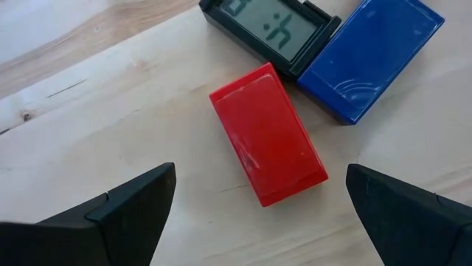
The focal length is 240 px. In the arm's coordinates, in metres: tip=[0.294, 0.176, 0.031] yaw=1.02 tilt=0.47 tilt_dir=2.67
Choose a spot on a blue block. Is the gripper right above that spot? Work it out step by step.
Blue block: pixel (369, 55)
Spot straight below the gripper: (259, 176)
Offset right in the picture ≈ 0.049 m
Offset up in the picture ≈ 0.054 m
Picture right, in the arm's axes = (cos(yaw), sin(yaw)) = (cos(1.02), sin(1.02)) = (0.523, 0.852)
Picture up, in the arm's axes = (-sin(yaw), cos(yaw)) = (-0.852, 0.523)
Move = offset right * picture right + offset up * picture up = 0.049 * (0.523, 0.852) + 0.054 * (-0.852, 0.523) = (-0.020, 0.070) m
Target = tip + move = (0.294, 0.176) + (-0.020, 0.070) = (0.274, 0.246) m
Length of the move = sqrt((-0.020)^2 + 0.070^2) = 0.073 m
Lined up (within 0.02 m)? 0.073 >= 0.02, so no
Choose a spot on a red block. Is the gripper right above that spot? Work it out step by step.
Red block: pixel (269, 144)
Spot straight below the gripper: (259, 176)
Offset right in the picture ≈ 0.005 m
Offset up in the picture ≈ 0.015 m
Picture right, in the arm's axes = (cos(yaw), sin(yaw)) = (cos(1.02), sin(1.02)) = (0.523, 0.852)
Picture up, in the arm's axes = (-sin(yaw), cos(yaw)) = (-0.852, 0.523)
Move = offset right * picture right + offset up * picture up = 0.005 * (0.523, 0.852) + 0.015 * (-0.852, 0.523) = (-0.010, 0.012) m
Target = tip + move = (0.294, 0.176) + (-0.010, 0.012) = (0.284, 0.188) m
Length of the move = sqrt((-0.010)^2 + 0.012^2) = 0.016 m
Lined up (within 0.02 m)? 0.016 < 0.02, so yes
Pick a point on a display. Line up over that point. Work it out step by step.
Display: pixel (276, 29)
Spot straight below the gripper: (259, 176)
Offset right in the picture ≈ 0.010 m
Offset up in the picture ≈ 0.070 m
Picture right, in the arm's axes = (cos(yaw), sin(yaw)) = (cos(1.02), sin(1.02)) = (0.523, 0.852)
Picture up, in the arm's axes = (-sin(yaw), cos(yaw)) = (-0.852, 0.523)
Move = offset right * picture right + offset up * picture up = 0.010 * (0.523, 0.852) + 0.070 * (-0.852, 0.523) = (-0.054, 0.045) m
Target = tip + move = (0.294, 0.176) + (-0.054, 0.045) = (0.240, 0.221) m
Length of the move = sqrt((-0.054)^2 + 0.045^2) = 0.070 m
Lined up already (within 0.02 m)? 0.070 >= 0.02, so no
